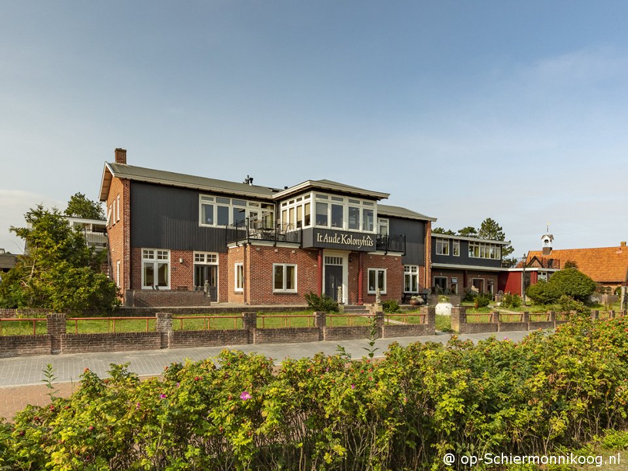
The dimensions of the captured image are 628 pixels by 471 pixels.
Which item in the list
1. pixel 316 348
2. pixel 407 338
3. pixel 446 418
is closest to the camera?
pixel 446 418

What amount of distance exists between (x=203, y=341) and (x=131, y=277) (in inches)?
436

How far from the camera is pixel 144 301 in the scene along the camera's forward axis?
21438 mm

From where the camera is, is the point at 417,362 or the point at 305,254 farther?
the point at 305,254

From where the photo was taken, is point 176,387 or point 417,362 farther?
point 417,362

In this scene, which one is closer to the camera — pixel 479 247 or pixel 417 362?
pixel 417 362

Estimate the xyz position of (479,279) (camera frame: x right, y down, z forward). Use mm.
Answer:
(16045, 4209, 41938)

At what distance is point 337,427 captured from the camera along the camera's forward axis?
433cm

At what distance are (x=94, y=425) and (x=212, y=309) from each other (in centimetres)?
1707

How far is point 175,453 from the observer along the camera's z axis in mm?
3736

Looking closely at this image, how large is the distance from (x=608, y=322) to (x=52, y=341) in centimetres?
1351

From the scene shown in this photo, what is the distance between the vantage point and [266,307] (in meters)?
21.8

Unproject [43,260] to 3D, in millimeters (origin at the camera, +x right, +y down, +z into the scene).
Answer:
(-11614, 1081, 18609)

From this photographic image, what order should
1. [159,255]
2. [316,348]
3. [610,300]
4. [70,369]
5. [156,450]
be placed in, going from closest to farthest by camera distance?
[156,450]
[70,369]
[316,348]
[159,255]
[610,300]

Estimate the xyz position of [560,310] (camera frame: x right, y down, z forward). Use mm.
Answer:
(15698, 4774, 27625)

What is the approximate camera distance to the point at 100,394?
4078 mm

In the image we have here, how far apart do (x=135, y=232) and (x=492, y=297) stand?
96.1 ft

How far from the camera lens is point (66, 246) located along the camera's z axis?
763 inches

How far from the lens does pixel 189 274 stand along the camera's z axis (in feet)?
80.0

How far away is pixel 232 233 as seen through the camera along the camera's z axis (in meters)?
25.7

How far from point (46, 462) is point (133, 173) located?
73.2 feet

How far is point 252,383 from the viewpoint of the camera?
4.19 m

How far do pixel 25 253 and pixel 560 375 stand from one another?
23607 millimetres
